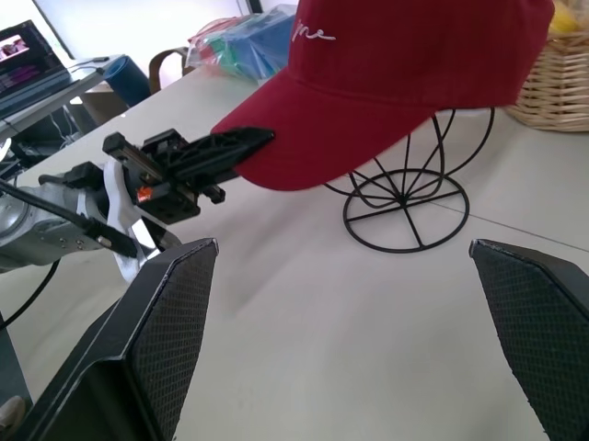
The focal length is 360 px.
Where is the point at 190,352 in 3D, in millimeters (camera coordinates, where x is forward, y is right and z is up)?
(80, -22, -30)

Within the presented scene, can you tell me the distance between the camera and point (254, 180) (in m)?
0.26

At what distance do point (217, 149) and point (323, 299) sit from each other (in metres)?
0.16

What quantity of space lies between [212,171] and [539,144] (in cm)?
35.6

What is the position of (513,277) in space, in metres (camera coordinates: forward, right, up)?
(0.084, 0.052, -0.014)

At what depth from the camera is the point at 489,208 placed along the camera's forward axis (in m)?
0.35

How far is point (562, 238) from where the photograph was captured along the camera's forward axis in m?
0.30

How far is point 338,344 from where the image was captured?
29.2 cm

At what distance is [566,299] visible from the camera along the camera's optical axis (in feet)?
0.22

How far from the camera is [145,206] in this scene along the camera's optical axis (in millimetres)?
259

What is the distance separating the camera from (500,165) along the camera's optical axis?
15.22 inches

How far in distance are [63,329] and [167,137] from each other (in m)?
0.27

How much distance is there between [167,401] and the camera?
6.7cm

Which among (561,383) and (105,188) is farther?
(105,188)

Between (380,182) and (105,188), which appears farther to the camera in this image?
(380,182)

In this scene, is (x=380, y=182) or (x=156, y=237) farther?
(x=380, y=182)
